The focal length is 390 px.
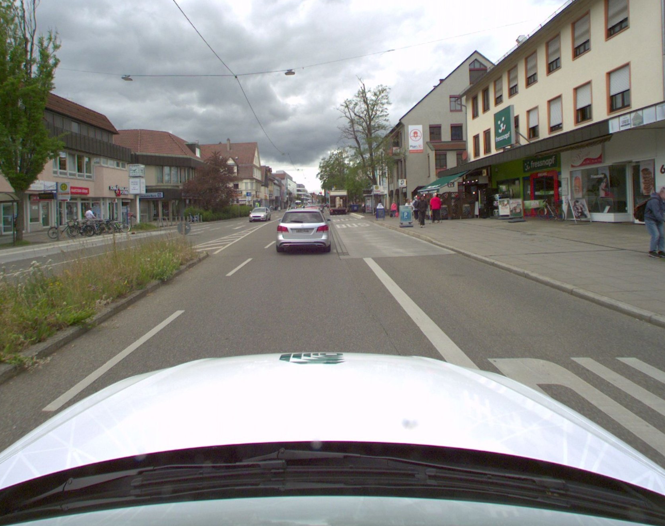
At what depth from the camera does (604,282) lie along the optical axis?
22.7 feet

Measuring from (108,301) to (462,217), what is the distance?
2440cm

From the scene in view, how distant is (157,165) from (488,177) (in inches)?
1492

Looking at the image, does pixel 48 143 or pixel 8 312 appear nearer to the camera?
pixel 8 312

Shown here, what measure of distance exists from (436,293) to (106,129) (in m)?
43.6

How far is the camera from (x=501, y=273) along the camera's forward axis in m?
8.51

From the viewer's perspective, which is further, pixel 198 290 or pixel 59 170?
pixel 59 170

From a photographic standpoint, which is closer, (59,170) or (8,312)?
(8,312)

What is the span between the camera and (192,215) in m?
42.2

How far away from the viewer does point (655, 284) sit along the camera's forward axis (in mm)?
6673

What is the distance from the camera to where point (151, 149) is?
45.2 metres

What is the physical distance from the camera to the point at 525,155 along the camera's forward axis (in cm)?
2087

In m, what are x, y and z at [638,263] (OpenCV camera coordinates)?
(6.15, -0.05, 8.40)

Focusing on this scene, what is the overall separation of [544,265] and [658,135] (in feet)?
30.6

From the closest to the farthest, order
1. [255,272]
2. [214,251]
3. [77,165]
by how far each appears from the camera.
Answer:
[255,272]
[214,251]
[77,165]

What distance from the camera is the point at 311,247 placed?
1207cm

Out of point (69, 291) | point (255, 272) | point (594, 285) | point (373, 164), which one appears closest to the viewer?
point (69, 291)

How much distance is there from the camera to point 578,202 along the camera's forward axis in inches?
676

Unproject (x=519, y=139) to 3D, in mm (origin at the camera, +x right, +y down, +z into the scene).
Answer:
(11232, -7443, 23530)

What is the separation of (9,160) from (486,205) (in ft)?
87.9

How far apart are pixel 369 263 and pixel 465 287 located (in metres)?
3.48

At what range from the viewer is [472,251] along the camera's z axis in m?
11.2

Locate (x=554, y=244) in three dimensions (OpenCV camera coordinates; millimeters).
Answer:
(6350, -593, 11741)
